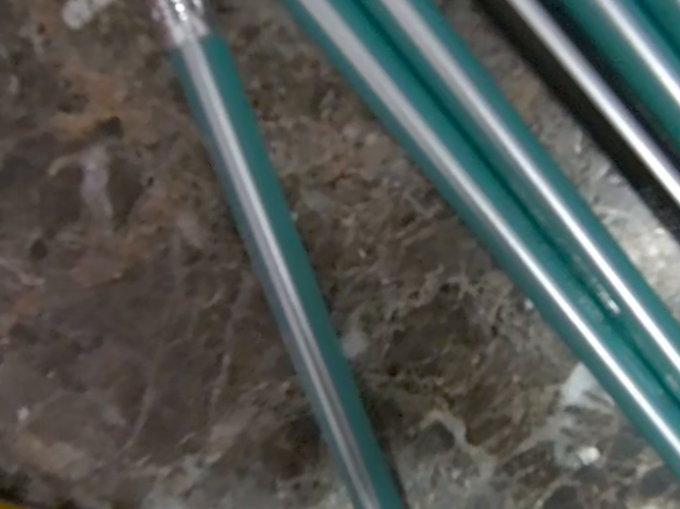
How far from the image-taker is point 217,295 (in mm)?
105

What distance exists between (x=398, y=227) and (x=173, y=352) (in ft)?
0.13

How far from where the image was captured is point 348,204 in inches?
3.90

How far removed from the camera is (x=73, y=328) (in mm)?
109

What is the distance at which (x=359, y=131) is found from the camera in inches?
3.78

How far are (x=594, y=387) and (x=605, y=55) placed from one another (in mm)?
48

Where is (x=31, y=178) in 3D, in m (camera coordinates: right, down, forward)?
(-0.041, -0.010, 0.103)

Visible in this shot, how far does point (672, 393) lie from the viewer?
0.10 m

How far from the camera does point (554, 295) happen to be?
0.10 metres

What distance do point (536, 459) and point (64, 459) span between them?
75 millimetres

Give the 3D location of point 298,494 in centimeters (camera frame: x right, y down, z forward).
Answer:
(-0.6, 3.7, 11.4)

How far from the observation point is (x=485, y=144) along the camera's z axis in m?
0.09

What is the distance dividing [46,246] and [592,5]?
0.08 m

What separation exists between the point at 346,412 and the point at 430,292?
0.02 meters

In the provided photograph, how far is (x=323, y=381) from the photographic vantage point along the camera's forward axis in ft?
0.34

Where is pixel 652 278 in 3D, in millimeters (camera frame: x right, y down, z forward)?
(48, 3, 98)

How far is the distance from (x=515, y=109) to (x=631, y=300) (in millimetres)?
31

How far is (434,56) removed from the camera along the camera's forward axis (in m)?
0.09
